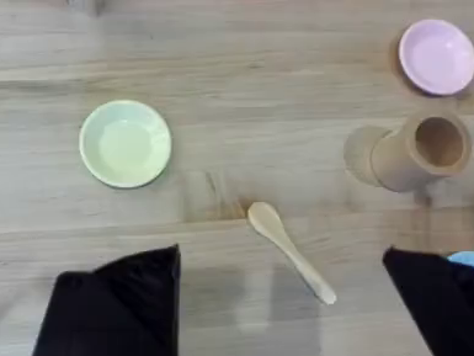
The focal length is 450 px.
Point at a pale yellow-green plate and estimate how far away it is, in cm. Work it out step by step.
Position in the image: (124, 134)
Edge pixels: (80, 144), (170, 144)
Size in pixels = 170 - 80 = 90 px
Real size ≈ 7.8 cm
Depth = focal length · real size / size in pixels = 450 · 7.8 / 90 = 39.0 cm
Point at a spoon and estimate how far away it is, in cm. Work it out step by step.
Position in the image: (264, 216)
Edge pixels: (251, 205), (336, 296)
Size in pixels = √((336 - 251)² + (296 - 205)²) = 125 px
Real size ≈ 11.0 cm
Depth = focal length · real size / size in pixels = 450 · 11.0 / 125 = 39.6 cm
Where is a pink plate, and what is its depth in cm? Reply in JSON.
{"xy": [436, 47], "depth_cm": 44.7}
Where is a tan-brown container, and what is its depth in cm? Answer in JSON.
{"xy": [398, 160], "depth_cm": 38.6}
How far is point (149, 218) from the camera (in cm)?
39.4
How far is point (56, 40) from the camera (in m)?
0.413
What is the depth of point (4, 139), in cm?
39.2
